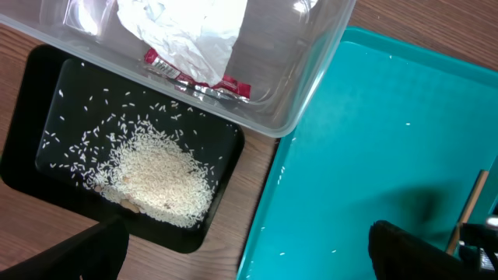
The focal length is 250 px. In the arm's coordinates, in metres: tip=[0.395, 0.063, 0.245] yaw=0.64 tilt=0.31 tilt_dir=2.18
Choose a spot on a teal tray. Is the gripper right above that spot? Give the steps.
Teal tray: at (387, 148)
Where the gripper would land: (247, 139)
Error right in the image ≈ 0.189 m
Error up in the image ≈ -0.011 m
Image right, in the arm's axes = (cos(yaw), sin(yaw)) = (cos(0.64), sin(0.64)) = (0.802, 0.597)
Image up, in the arm's axes = (-sin(yaw), cos(yaw)) = (-0.597, 0.802)
Move = error right × image right + error up × image up = 0.189 × (0.802, 0.597) + (-0.011) × (-0.597, 0.802) = (0.158, 0.104) m
Target = tip + move = (0.395, 0.063) + (0.158, 0.104) = (0.553, 0.167) m
Distance to move = √(0.158² + 0.104²) = 0.189 m
Lined up (within 0.02 m)? 0.189 ≥ 0.02, so no
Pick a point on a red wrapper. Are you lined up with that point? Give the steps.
Red wrapper: at (229, 86)
Where the gripper would land: (247, 139)
Error right in the image ≈ -0.021 m
Error up in the image ≈ 0.067 m
Image right, in the arm's axes = (cos(yaw), sin(yaw)) = (cos(0.64), sin(0.64)) = (0.802, 0.597)
Image up, in the arm's axes = (-sin(yaw), cos(yaw)) = (-0.597, 0.802)
Move = error right × image right + error up × image up = -0.021 × (0.802, 0.597) + 0.067 × (-0.597, 0.802) = (-0.057, 0.041) m
Target = tip + move = (0.395, 0.063) + (-0.057, 0.041) = (0.338, 0.104) m
Distance to move = √((-0.057)² + 0.041²) = 0.070 m
Lined up (within 0.02 m)? 0.070 ≥ 0.02, so no
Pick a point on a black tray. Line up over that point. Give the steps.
Black tray: at (39, 180)
Where the gripper would land: (247, 139)
Error right in the image ≈ -0.288 m
Error up in the image ≈ -0.057 m
Image right, in the arm's axes = (cos(yaw), sin(yaw)) = (cos(0.64), sin(0.64)) = (0.802, 0.597)
Image up, in the arm's axes = (-sin(yaw), cos(yaw)) = (-0.597, 0.802)
Move = error right × image right + error up × image up = -0.288 × (0.802, 0.597) + (-0.057) × (-0.597, 0.802) = (-0.197, -0.218) m
Target = tip + move = (0.395, 0.063) + (-0.197, -0.218) = (0.198, -0.155) m
Distance to move = √((-0.197)² + (-0.218)²) = 0.294 m
Lined up already (within 0.02 m)? 0.294 ≥ 0.02, so no
